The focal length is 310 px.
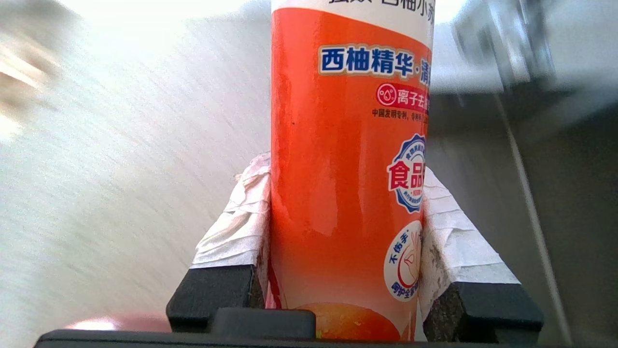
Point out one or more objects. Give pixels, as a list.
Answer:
- orange detergent bottle (348, 121)

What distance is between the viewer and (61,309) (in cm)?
24.9

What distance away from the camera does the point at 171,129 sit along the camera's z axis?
311 mm

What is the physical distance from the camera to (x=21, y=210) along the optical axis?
265 mm

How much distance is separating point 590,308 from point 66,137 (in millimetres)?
783

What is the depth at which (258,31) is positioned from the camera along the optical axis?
36.1 centimetres

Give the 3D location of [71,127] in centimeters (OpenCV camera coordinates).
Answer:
(-22.4, -4.7, 29.3)

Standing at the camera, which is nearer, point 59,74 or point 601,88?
point 59,74

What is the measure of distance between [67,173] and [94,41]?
0.468 feet

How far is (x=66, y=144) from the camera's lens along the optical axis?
288 mm

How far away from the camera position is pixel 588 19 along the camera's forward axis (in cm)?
42.0

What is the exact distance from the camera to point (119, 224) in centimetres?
27.8

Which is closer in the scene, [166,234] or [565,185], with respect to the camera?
[166,234]

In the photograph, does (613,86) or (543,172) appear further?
(543,172)

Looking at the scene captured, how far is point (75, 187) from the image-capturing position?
279 mm

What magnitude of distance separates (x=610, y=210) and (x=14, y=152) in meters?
0.774

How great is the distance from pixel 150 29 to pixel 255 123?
0.155m

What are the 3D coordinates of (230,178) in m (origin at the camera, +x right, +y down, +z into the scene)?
(-0.078, 0.001, 0.309)
